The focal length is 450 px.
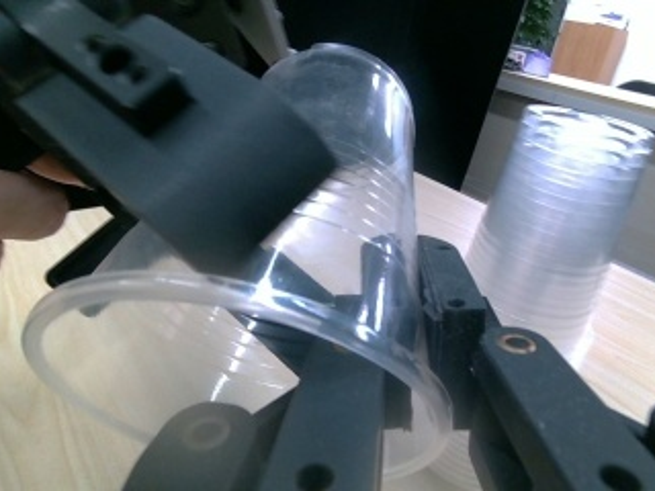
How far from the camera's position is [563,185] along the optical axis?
0.536ft

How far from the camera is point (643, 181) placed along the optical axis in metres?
1.242

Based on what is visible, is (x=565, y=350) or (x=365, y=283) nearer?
(x=365, y=283)

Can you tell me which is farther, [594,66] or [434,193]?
[594,66]

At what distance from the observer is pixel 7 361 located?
272mm

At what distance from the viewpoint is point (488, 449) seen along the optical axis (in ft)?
0.229

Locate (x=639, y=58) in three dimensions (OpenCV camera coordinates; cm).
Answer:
(204.3, -122.8, 272.6)

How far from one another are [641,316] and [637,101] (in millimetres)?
1228

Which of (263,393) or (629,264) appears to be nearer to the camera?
(263,393)

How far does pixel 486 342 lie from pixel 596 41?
3849 millimetres

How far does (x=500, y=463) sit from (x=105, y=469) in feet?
0.701

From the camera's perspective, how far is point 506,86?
63.79 inches

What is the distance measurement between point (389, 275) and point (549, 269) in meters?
0.119

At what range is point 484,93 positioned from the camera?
134.7 cm

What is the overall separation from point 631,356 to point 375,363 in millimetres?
358

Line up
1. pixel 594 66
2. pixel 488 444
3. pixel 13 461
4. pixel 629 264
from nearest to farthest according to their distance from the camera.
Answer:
pixel 488 444, pixel 13 461, pixel 629 264, pixel 594 66

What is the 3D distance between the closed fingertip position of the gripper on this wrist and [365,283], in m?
0.034

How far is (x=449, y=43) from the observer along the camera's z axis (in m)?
1.156

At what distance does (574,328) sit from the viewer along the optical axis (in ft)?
0.598

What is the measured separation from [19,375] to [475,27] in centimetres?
127.1

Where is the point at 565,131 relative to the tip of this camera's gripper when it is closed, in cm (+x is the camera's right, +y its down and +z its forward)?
(7.4, -5.3, 5.4)

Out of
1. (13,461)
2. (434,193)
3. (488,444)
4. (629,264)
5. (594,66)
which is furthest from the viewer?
(594,66)

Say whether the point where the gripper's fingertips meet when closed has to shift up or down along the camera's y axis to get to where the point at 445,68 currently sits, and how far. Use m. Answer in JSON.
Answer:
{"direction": "up", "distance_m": 0.495}

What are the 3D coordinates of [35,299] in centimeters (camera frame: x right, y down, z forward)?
(-20.0, 3.8, 32.3)

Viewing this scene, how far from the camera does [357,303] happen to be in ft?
0.245

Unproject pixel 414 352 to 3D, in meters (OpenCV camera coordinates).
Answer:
(0.016, 0.019, 0.077)

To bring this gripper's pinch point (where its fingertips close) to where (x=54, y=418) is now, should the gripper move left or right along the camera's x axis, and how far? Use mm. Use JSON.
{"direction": "left", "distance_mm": 159}
